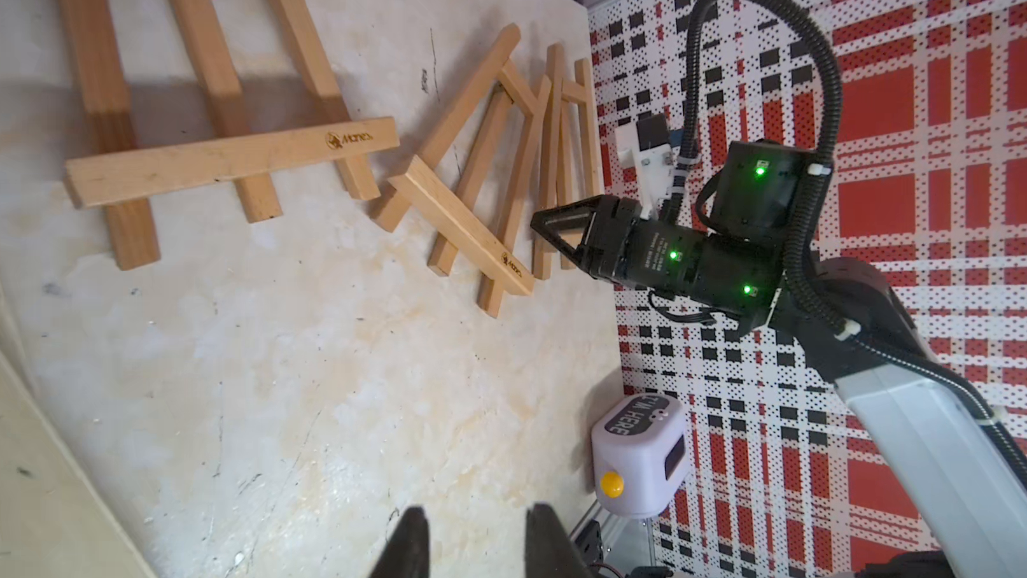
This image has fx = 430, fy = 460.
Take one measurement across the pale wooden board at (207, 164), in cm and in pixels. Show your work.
Actual size ≈ 18.9 cm
Opposite edges: (67, 185), (396, 136)
Size in the image = √((396 − 67)² + (185 − 136)²) = 333 px
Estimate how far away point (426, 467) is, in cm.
40.7
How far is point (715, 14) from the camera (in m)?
0.61
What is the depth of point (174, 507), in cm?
25.6
